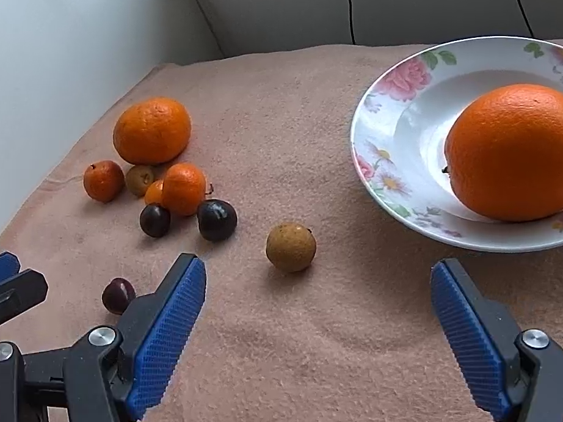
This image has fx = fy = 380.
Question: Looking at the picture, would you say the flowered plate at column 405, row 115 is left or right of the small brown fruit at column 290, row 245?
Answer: Right.

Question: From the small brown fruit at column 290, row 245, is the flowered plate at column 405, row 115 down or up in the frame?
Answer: Up.

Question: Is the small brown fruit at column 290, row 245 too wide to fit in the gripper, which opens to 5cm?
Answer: No.

